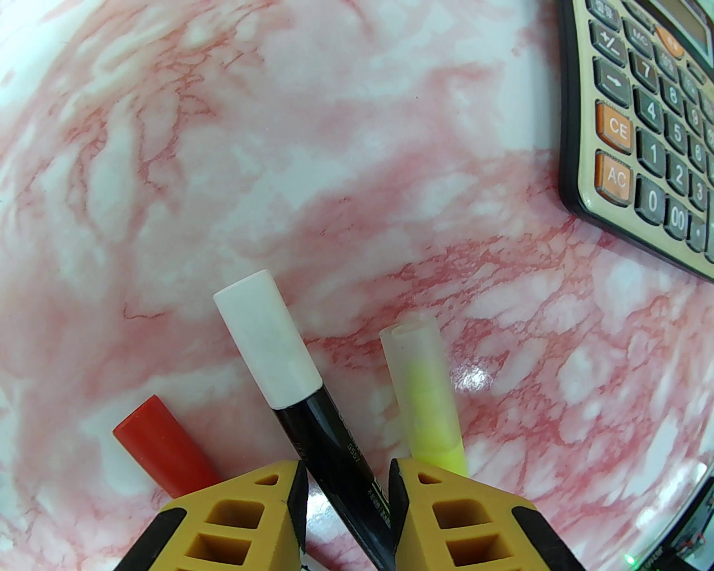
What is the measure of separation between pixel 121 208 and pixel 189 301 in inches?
1.33

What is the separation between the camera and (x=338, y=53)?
0.315ft

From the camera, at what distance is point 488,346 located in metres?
0.106

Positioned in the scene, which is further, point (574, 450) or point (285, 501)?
point (574, 450)

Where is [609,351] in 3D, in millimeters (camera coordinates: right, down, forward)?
(100, 24, 114)

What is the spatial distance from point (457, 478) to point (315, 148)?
9.1 cm

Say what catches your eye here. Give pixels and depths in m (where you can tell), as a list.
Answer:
- yellow pen [441, 446]: 0.092 m
- clear cap [416, 351]
- black pen [334, 446]: 0.086 m
- red cap [167, 446]: 0.087 m

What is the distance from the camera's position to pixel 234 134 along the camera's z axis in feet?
0.307

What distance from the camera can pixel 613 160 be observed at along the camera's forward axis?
92mm

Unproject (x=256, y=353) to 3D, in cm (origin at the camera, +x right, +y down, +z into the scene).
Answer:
(-2.0, 1.5, 8.4)

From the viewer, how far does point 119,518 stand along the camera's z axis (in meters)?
0.092

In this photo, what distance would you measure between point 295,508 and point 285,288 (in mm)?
56

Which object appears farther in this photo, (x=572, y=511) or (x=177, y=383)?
(x=572, y=511)

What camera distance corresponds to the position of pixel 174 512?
61 millimetres

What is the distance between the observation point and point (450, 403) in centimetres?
9.3

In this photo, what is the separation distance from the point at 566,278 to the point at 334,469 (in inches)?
3.66

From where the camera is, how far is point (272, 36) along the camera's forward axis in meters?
0.093

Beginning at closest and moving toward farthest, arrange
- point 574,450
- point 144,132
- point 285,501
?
1. point 285,501
2. point 144,132
3. point 574,450
